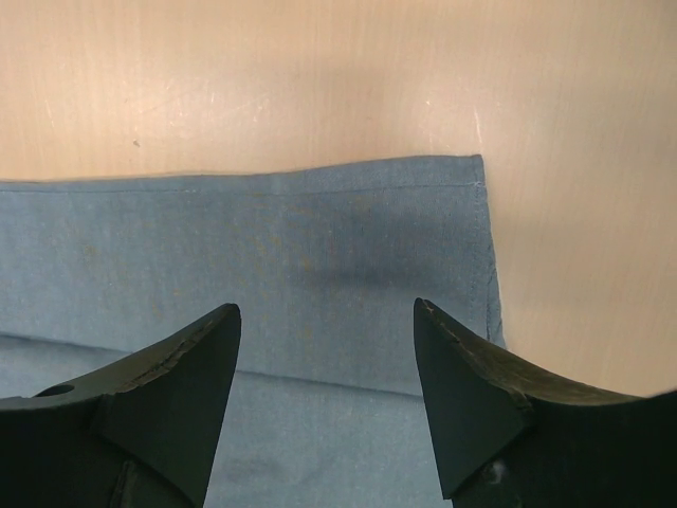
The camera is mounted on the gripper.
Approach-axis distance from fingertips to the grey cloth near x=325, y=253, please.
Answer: 0.040 m forward.
